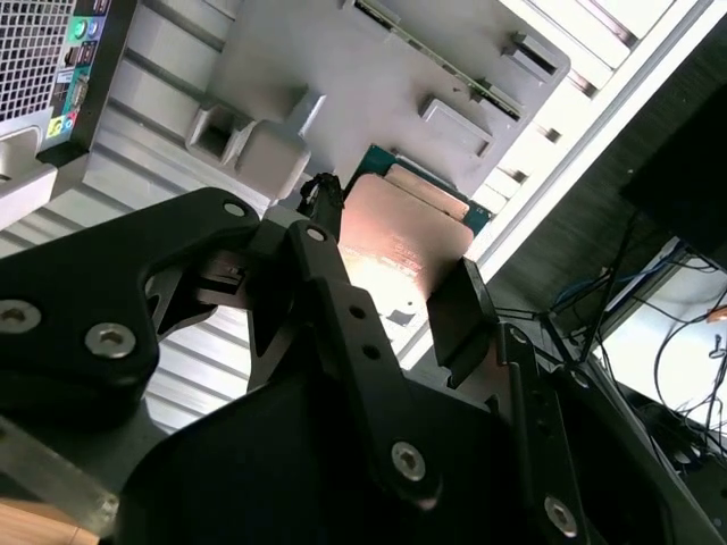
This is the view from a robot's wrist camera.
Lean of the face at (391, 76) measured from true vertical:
89°
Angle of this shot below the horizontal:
60°
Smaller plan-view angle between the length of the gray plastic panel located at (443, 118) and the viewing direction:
58°
